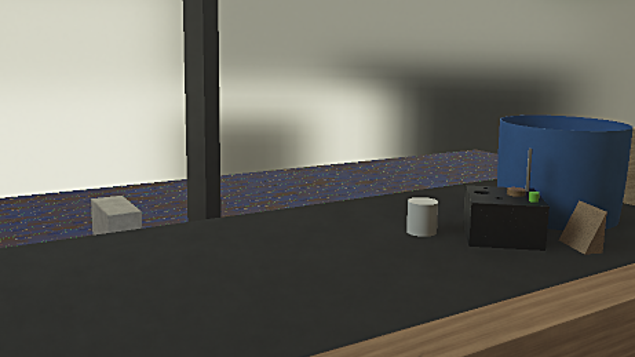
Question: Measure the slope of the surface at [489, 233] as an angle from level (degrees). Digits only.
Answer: 90

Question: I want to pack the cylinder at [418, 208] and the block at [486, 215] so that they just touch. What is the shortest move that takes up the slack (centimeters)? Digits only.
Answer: 4.4

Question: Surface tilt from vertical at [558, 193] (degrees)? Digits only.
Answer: 3

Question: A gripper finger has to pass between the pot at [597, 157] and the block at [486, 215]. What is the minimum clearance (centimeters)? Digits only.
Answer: 0.8

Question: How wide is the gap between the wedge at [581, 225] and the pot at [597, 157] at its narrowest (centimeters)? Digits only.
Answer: 3.9

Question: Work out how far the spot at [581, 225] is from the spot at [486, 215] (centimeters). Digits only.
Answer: 14.4

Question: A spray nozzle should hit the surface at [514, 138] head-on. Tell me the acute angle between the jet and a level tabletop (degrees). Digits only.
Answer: 0

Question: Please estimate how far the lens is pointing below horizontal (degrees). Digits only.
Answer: 12

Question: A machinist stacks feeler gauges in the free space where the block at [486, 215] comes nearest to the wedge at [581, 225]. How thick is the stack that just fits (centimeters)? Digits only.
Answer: 3.0

